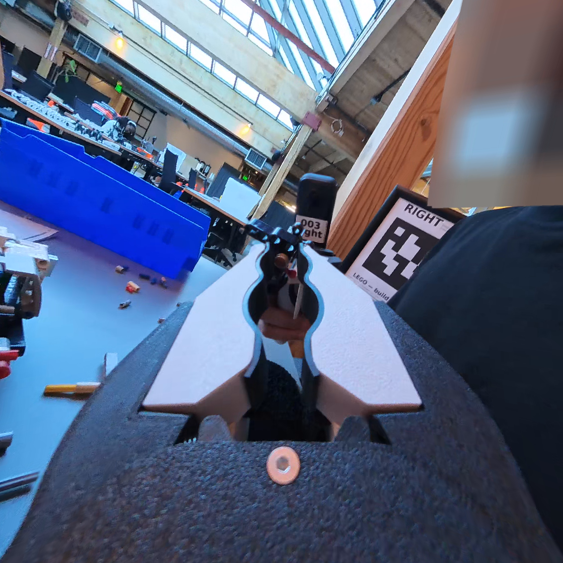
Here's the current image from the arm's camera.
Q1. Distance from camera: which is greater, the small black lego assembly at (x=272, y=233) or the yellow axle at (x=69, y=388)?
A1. The yellow axle

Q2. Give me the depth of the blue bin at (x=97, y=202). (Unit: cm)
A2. ~39.9cm

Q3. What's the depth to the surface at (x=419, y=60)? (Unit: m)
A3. ~0.895m

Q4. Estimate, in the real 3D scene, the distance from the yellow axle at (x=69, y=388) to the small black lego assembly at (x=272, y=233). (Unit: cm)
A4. ~17.0cm

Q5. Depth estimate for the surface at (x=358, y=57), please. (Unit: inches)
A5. ~127.4in

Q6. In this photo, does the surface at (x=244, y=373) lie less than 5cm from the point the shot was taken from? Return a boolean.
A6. False

